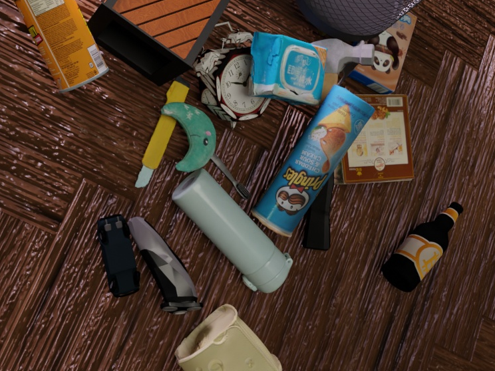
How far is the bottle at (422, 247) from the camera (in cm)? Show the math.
Edge pixels: (460, 204), (392, 286)
Real size across the line of sight ≈ 17.8 cm
Size in the image = √((460 − 392)² + (286 − 204)²) = 107 px
Focal length ≈ 610 px
Distance = focal length × real size / size in the image = 610 × 17.8 / 107 = 101.5 cm
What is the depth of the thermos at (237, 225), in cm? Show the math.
Edge pixels: (180, 182), (281, 286)
Real size across the line of sight ≈ 21.2 cm
Size in the image = √((281 − 180)² + (286 − 182)²) = 145 px
Distance = focal length × real size / size in the image = 610 × 21.2 / 145 = 89.2 cm
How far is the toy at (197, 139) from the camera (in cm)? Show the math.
Edge pixels: (175, 102), (194, 171)
Real size across the line of sight ≈ 10.4 cm
Size in the image = √((194 − 175)² + (171 − 102)²) = 72 px
Distance = focal length × real size / size in the image = 610 × 10.4 / 72 = 88.1 cm
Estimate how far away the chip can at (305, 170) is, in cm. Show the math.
Edge pixels: (356, 95), (268, 227)
Real size across the line of sight ≈ 23.6 cm
Size in the image = √((356 − 268)² + (227 − 95)²) = 159 px
Distance = focal length × real size / size in the image = 610 × 23.6 / 159 = 90.5 cm
